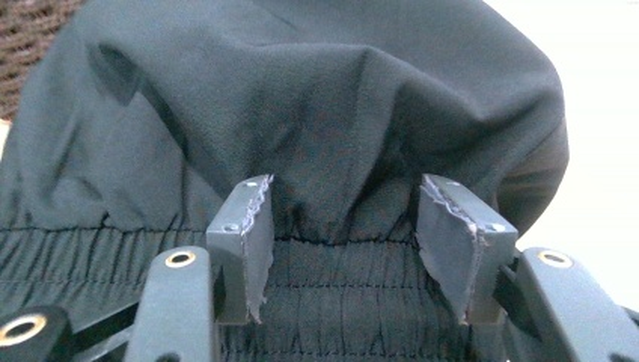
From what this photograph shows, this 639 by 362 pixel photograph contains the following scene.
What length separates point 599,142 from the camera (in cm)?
17.3

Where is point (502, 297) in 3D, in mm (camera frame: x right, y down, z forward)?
(37, 24, 66)

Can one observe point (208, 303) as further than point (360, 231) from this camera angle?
No

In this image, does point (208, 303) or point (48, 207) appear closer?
point (208, 303)

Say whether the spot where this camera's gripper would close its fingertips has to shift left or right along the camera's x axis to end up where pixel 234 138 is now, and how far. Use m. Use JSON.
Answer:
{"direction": "left", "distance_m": 0.033}

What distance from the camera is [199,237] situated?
0.337ft

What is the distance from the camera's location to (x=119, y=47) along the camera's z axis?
99 mm

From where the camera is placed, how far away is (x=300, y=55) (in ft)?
0.279

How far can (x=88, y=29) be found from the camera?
114mm

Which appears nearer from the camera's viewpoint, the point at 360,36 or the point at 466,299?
the point at 466,299

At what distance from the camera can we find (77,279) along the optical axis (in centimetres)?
9.8

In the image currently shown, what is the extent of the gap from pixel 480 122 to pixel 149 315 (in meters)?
0.086

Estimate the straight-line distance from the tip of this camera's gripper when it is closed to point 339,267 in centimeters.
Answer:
2.5

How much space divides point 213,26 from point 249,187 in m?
0.050

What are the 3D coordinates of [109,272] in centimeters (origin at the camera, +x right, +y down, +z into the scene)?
(-6.4, 2.8, 9.9)

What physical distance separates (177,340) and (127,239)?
2.67 inches

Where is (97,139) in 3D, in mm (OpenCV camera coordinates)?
(-75, -14, 110)

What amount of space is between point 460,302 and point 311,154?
53 mm

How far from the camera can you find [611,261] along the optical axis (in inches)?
5.42

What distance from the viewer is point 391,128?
89 millimetres

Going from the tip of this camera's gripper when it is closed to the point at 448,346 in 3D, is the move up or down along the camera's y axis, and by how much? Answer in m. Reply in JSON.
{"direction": "down", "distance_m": 0.039}

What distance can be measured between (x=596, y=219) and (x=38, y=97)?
0.236 metres

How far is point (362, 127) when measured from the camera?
3.53 inches

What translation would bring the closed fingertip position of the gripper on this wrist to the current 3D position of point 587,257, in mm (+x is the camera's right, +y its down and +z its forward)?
(107, 27, 28)

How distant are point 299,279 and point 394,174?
0.042 metres
